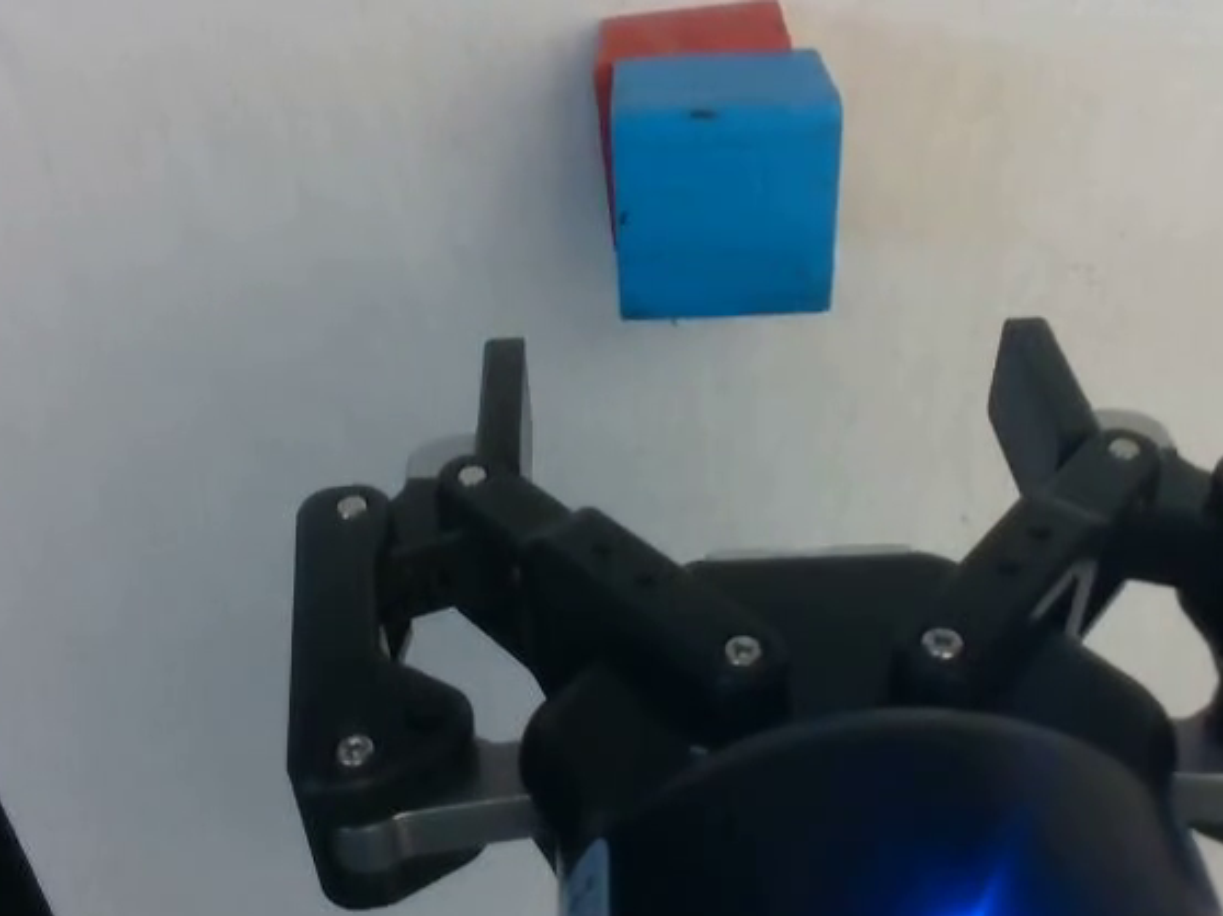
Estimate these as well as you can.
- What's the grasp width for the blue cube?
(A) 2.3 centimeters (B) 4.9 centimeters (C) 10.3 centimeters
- B
